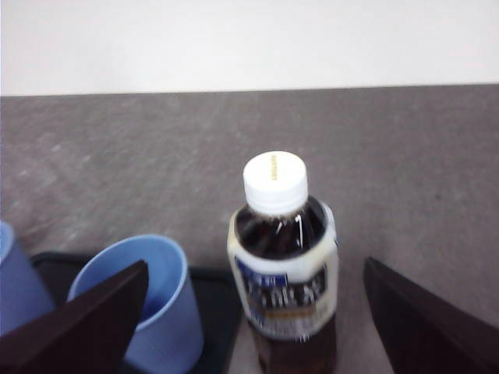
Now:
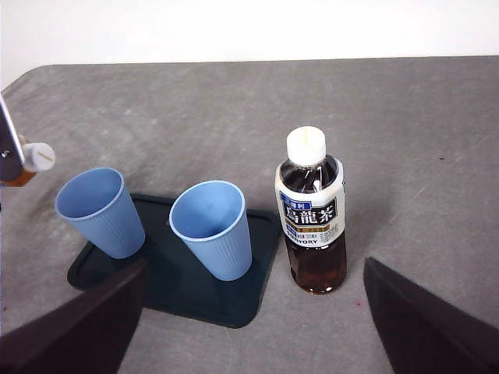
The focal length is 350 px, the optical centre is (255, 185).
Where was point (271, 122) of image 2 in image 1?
[231, 157]
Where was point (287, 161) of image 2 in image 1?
[245, 208]
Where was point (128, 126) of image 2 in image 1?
[53, 165]
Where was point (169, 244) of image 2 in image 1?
hidden
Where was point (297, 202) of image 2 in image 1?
[264, 275]
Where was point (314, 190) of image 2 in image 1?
[291, 254]
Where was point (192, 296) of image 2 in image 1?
out of view
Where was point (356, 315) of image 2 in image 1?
out of view
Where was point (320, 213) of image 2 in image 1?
[302, 290]
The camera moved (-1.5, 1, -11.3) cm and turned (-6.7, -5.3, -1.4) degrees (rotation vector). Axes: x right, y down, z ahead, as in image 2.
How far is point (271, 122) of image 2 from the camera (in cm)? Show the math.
Match in image 1: (231, 157)
Lens distortion: small
Without the rotation = (231, 157) rotated by (6.7, 5.3, 1.4) degrees = (265, 115)
Shift in y = 115 - 122 = -7 px, too small to triangulate
Depth ≈ 62.4 cm
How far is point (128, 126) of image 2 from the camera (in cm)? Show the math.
Match in image 1: (53, 165)
Lens distortion: small
Without the rotation = (53, 165) rotated by (6.7, 5.3, 1.4) degrees = (93, 121)
Shift in x = 93 - 128 = -35 px
Pixels from centre = 93 - 255 = -162 px
Depth = (focal length × move right - pixels from centre × move ahead) / shift = (350 × (-1.5) - (-162) × (-11.3)) / (-35) = (-525 - 1830.6) / (-35) = -2355.6 / (-35) = 67.3 cm
